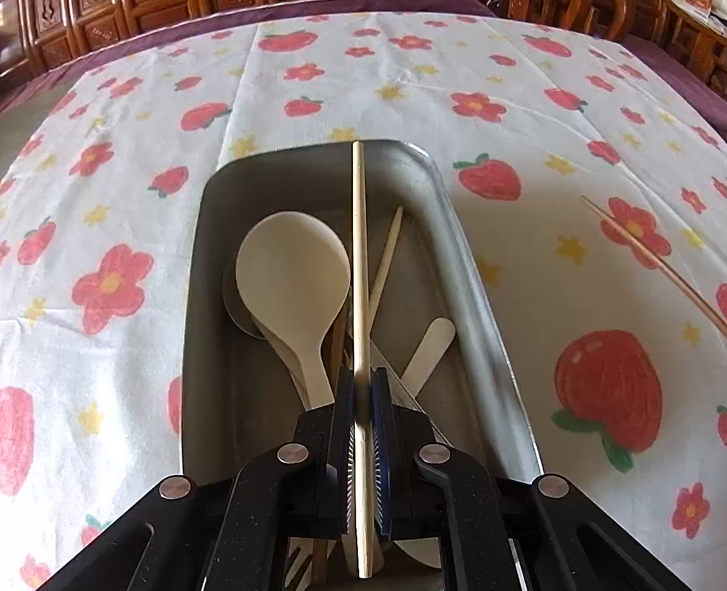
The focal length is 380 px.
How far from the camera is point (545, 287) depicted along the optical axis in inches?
8.33

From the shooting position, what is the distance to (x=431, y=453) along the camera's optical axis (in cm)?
8.0

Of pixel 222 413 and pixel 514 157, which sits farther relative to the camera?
pixel 514 157

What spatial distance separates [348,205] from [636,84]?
52.0 cm

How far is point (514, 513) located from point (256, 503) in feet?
0.17

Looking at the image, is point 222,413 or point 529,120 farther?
point 529,120

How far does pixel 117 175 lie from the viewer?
27.7 centimetres

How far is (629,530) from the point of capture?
0.13 metres

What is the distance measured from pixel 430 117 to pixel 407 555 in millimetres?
318

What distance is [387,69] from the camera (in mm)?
357

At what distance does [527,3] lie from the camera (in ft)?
2.22

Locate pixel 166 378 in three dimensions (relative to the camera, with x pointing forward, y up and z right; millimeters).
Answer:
(184, -45, -107)

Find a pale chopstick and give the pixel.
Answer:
(359, 248)

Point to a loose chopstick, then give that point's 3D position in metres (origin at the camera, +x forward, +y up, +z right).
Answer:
[387,260], at (0.214, 0.020, 0.013)

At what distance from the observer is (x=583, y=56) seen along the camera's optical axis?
426mm

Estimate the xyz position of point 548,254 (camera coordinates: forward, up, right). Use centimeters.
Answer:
(22.5, 2.6, 12.0)

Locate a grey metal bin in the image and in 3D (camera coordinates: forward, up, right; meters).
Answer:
(478,291), at (0.150, 0.001, 0.047)

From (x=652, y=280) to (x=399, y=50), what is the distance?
1.212ft

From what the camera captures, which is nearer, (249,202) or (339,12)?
(249,202)

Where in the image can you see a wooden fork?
[302, 564]

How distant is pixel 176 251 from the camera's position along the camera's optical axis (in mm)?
229

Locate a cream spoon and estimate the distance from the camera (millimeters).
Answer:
[296, 272], 180 millimeters
